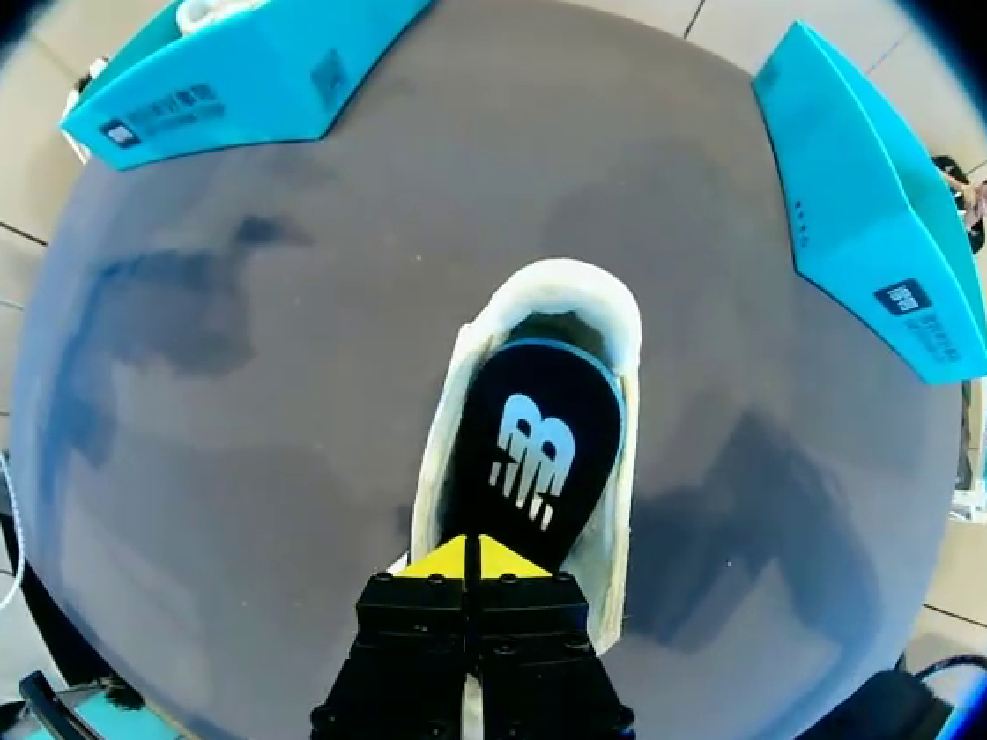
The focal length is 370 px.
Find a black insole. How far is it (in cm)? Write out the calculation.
Location: (538, 443)
Edges: (459, 429), (608, 472)
Apparent span = sqrt((608 - 459)**2 + (472 - 429)**2) = 155 px
Real span ~ 5.3 cm
Distance from the camera = focal length * real span / apparent span = 370 * 5.3 / 155 = 12.7 cm
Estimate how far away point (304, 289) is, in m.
0.22
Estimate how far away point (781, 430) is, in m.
0.21
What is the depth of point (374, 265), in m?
0.22
